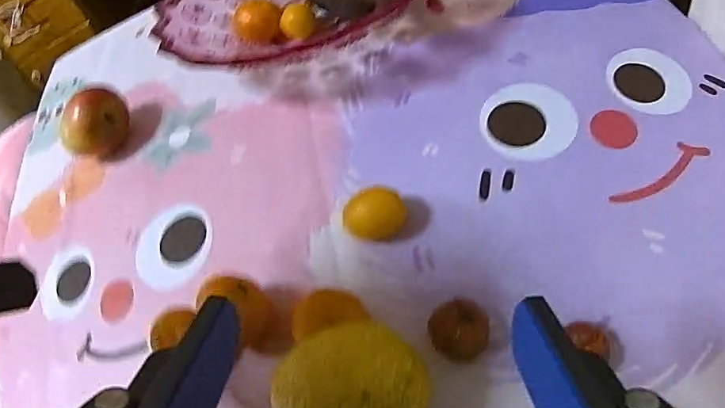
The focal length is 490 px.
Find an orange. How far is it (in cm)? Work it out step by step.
Position in the image: (331, 307)
Opposite edges: (292, 321), (359, 299)
Apparent span = sqrt((359 - 292)^2 + (321 - 299)^2) = 71 px
True span ≈ 3.7 cm
Depth = focal length * true span / apparent span = 490 * 3.7 / 71 = 25.5 cm
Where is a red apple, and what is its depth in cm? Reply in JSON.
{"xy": [97, 118], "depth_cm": 36.8}
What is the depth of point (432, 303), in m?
0.26
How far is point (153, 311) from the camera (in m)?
0.30
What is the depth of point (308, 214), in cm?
31.4
